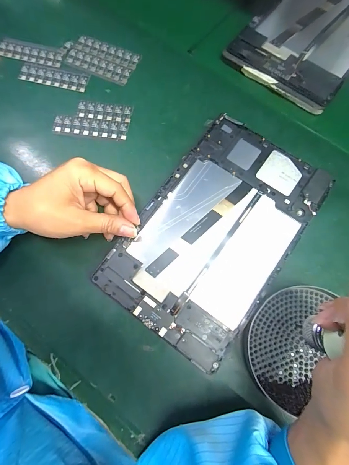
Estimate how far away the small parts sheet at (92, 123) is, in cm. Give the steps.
Opposite edges: (55, 116), (129, 124)
Physical size ≈ 9.4 cm
Apparent size = √((129 - 55)² + (124 - 116)²) = 74 px
Focal length ≈ 250 px
Distance = focal length · physical size / apparent size = 250 · 9.4 / 74 = 31.8 cm
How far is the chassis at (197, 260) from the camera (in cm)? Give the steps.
Opposite edges: (270, 142), (150, 329)
Physical size ≈ 23.5 cm
Apparent size = √((270 - 150)² + (329 - 142)²) = 222 px
Distance = focal length · physical size / apparent size = 250 · 23.5 / 222 = 26.5 cm
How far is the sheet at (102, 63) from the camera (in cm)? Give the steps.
Opposite edges: (64, 44), (133, 71)
Physical size ≈ 10.1 cm
Apparent size = √((133 - 64)² + (71 - 44)²) = 74 px
Distance = focal length · physical size / apparent size = 250 · 10.1 / 74 = 34.1 cm
